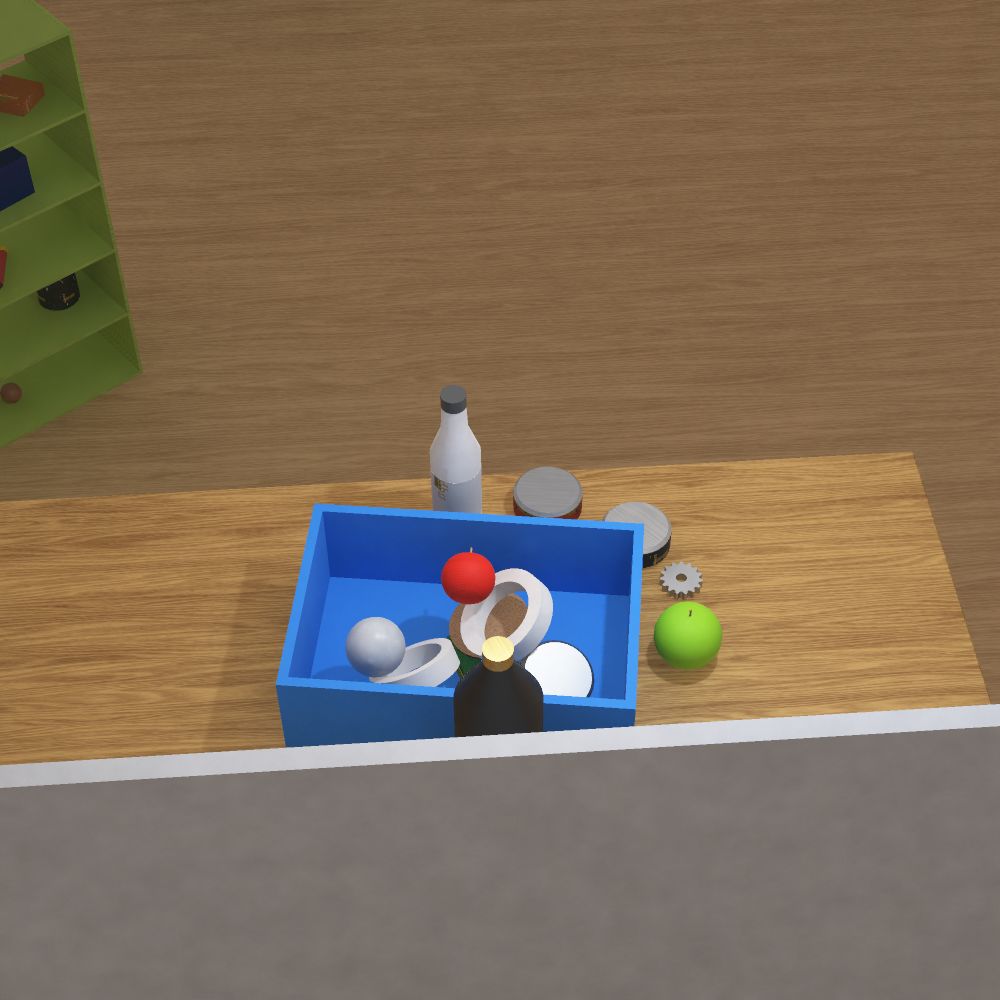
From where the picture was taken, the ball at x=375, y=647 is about 196 cm away.
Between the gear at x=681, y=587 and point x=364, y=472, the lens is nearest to the gear at x=681, y=587.
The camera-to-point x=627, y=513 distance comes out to 218 cm.
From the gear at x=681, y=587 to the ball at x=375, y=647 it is 39 cm.
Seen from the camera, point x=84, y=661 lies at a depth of 207 cm.
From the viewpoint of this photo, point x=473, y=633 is 201 cm away.
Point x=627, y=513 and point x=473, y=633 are 28 cm apart.
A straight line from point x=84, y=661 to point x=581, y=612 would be 58 cm long.
